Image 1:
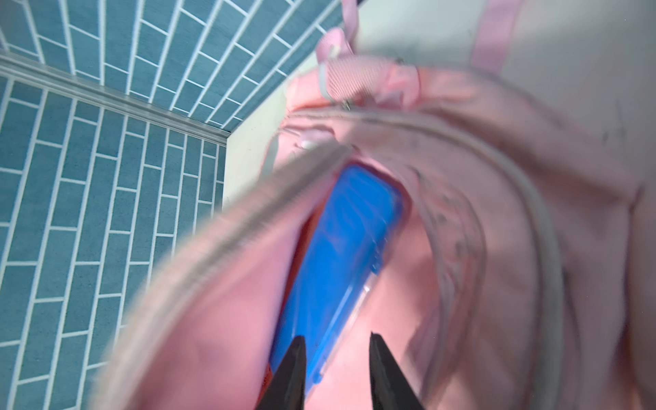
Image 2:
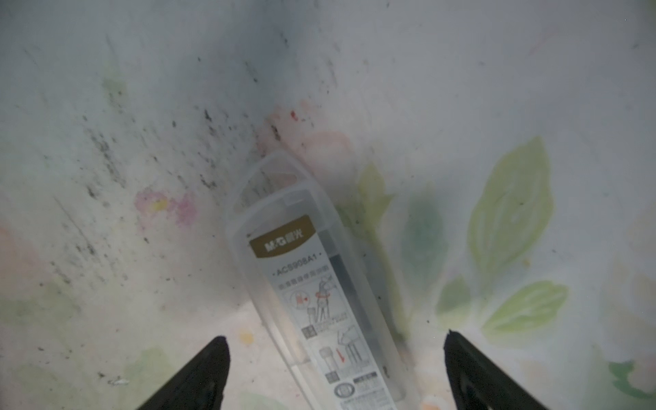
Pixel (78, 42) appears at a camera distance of 8.8 centimetres.
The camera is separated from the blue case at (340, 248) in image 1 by 14.6 centimetres.
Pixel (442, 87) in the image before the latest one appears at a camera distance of 15.9 centimetres.
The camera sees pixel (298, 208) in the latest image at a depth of 8.0 centimetres.
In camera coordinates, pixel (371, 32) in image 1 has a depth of 29.2 centimetres.
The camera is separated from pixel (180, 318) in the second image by 11.6 centimetres.
